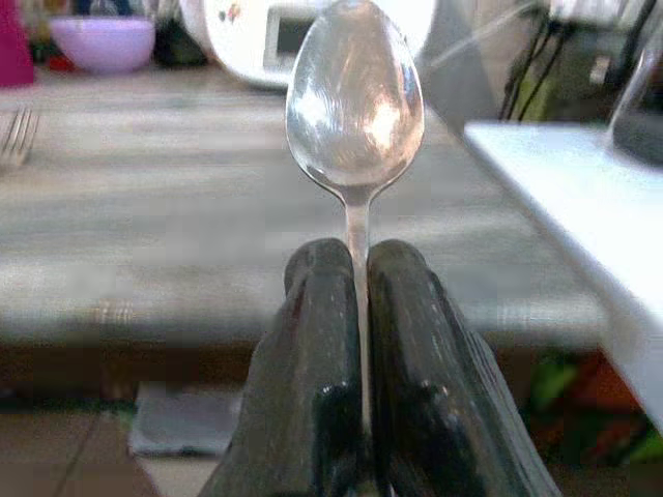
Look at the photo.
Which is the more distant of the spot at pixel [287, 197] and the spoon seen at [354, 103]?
spot at pixel [287, 197]
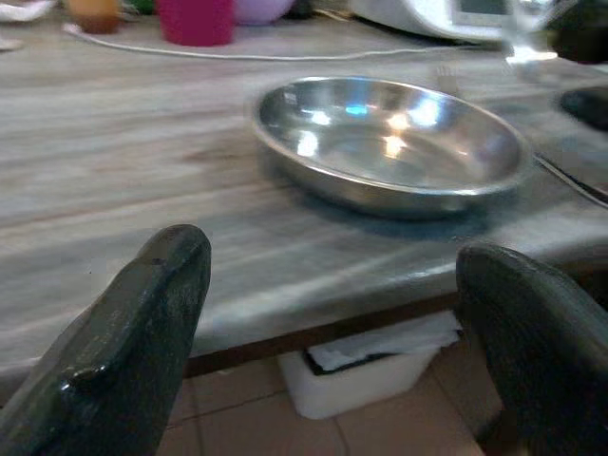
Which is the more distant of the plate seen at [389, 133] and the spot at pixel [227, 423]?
spot at pixel [227, 423]
